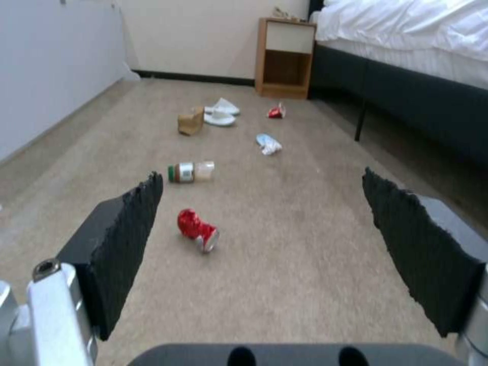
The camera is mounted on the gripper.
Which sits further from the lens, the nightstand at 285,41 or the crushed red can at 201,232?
The nightstand

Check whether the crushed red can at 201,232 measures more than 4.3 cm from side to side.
Yep

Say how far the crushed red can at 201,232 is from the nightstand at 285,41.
Approximately 1583 mm

